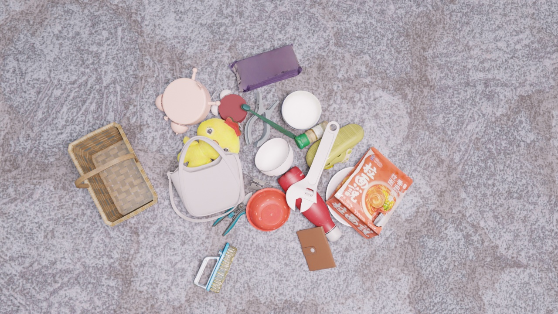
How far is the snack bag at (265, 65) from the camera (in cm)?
119.5
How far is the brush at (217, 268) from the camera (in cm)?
110.3
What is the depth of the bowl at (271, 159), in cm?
114.4
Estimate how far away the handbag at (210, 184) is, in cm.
107.6
